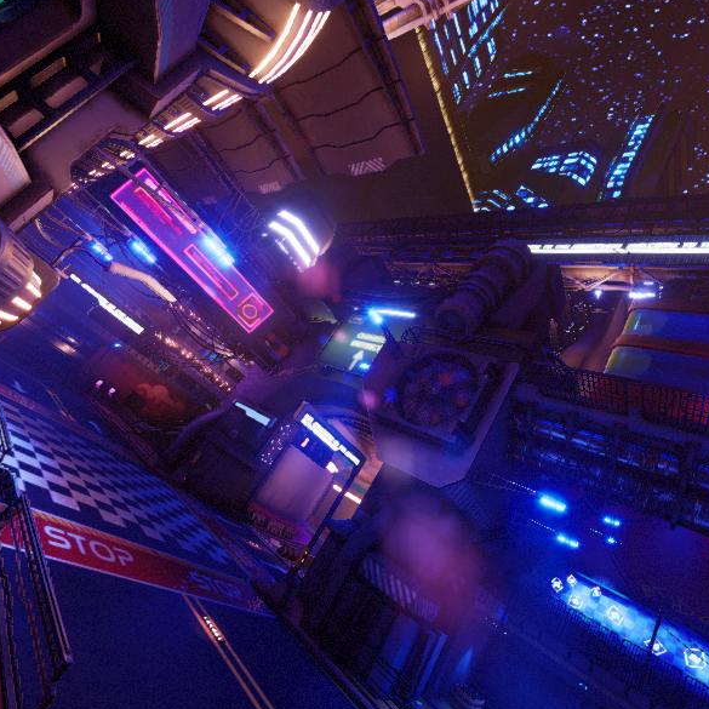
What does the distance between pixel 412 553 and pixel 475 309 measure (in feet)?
45.5

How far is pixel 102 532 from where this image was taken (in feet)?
41.0

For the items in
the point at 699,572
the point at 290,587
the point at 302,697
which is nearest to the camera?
the point at 302,697

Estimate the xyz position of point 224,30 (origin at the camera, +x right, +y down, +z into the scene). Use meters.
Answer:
(-1.68, -4.17, 5.12)

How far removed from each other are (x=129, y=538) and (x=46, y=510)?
2911 mm

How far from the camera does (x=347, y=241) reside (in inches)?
2881

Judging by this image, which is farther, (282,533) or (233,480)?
(282,533)

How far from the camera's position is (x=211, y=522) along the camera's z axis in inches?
916

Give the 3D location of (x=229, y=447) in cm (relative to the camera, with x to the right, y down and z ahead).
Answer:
(-954, 719, 2935)

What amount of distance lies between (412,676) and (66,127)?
19.0 metres

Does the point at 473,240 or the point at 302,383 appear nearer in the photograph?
the point at 302,383

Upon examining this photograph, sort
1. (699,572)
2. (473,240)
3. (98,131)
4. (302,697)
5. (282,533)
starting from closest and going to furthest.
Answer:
(98,131), (302,697), (699,572), (282,533), (473,240)

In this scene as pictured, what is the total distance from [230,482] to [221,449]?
303 cm

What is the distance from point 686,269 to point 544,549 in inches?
1183

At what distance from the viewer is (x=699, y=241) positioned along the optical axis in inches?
1466

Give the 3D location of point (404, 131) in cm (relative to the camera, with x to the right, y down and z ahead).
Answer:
(119, -535, 949)

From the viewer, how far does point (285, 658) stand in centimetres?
1227

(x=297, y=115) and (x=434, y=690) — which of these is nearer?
(x=297, y=115)

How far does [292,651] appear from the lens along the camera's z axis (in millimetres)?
13148

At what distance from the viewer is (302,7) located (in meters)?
4.55

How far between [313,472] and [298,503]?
11.7 ft

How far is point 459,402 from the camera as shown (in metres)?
15.6

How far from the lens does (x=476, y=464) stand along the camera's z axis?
595 inches
